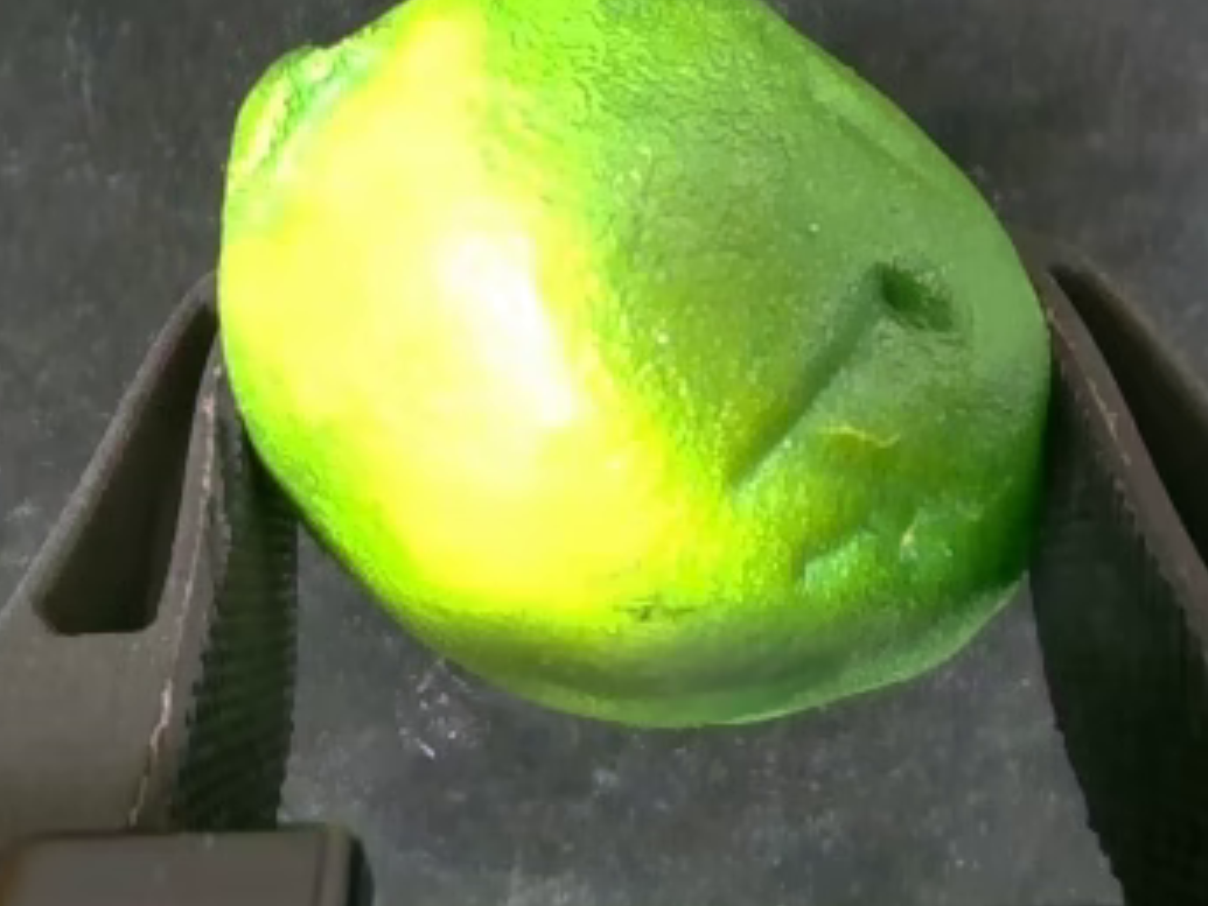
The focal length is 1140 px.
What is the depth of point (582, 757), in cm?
14.3
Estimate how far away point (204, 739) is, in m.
0.077
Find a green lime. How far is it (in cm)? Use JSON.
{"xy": [635, 334], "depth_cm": 7.5}
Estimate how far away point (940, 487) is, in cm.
8.6
